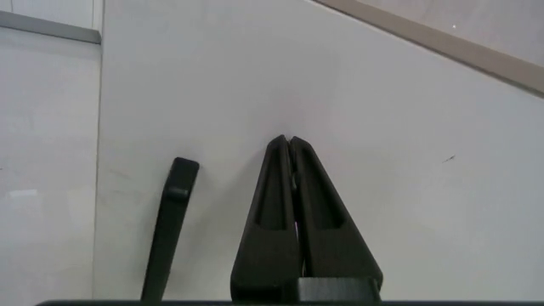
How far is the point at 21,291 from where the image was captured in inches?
24.04

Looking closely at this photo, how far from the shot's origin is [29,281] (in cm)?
62.5
